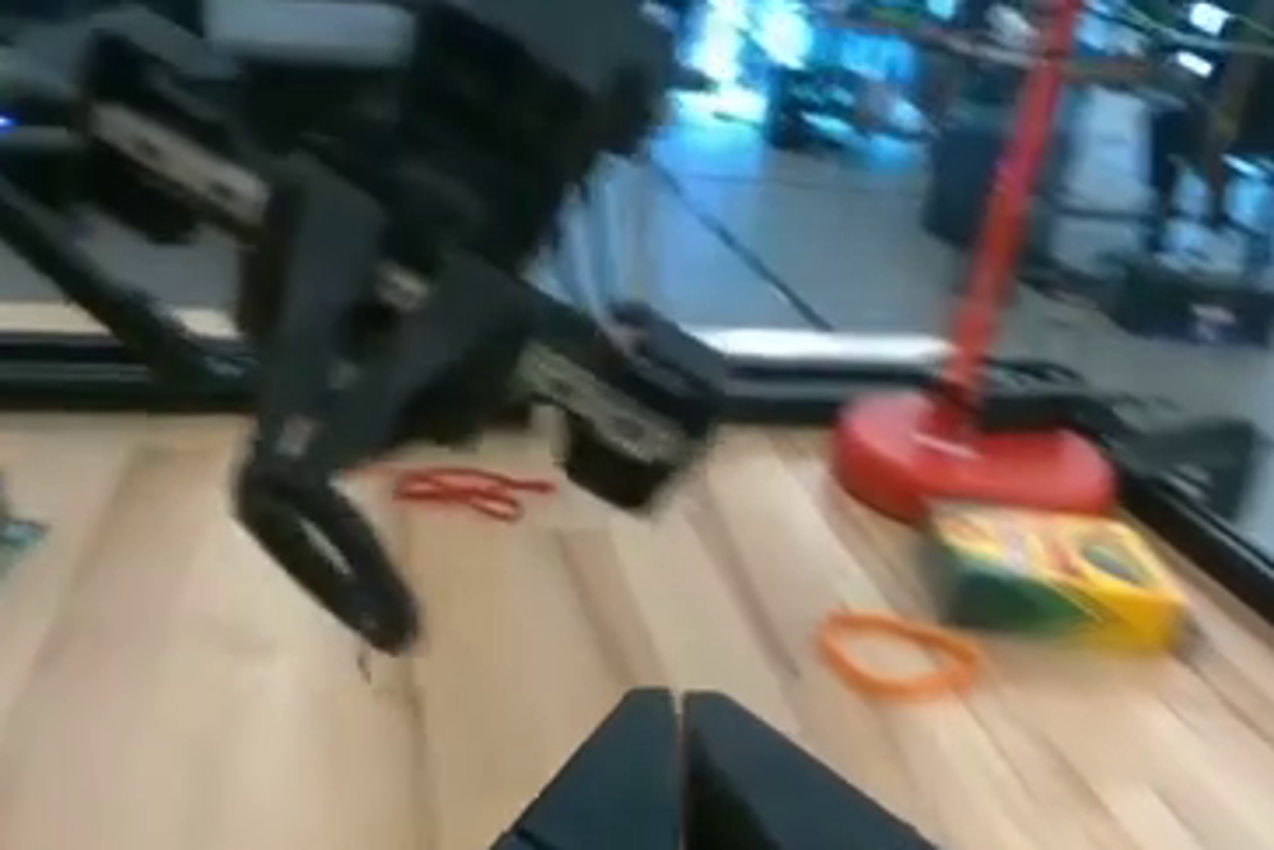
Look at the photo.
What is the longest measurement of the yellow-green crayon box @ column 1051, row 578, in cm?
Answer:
10.3 centimetres.
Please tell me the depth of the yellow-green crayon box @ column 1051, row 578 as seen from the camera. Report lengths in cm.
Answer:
47.5 centimetres.
